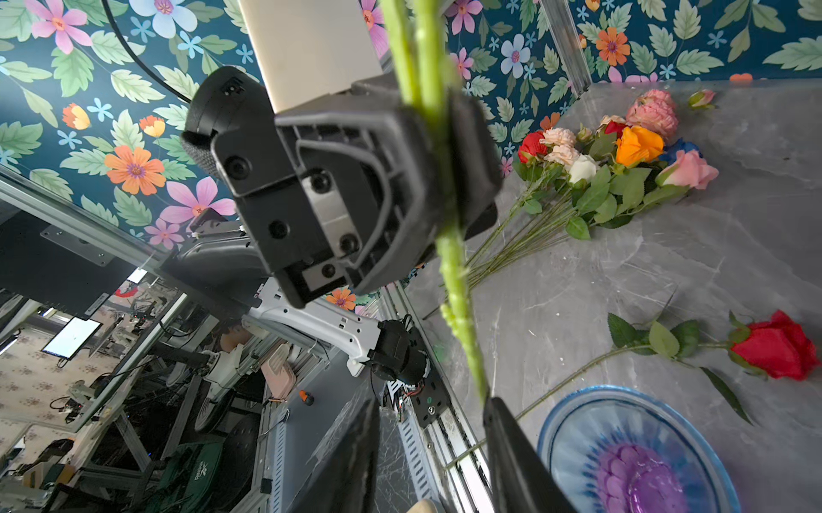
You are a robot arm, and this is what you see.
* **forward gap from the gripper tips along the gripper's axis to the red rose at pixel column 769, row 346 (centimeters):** 14.5
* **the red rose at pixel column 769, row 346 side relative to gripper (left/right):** right
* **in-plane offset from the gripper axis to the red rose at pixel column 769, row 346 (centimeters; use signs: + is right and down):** (33.5, 12.2)
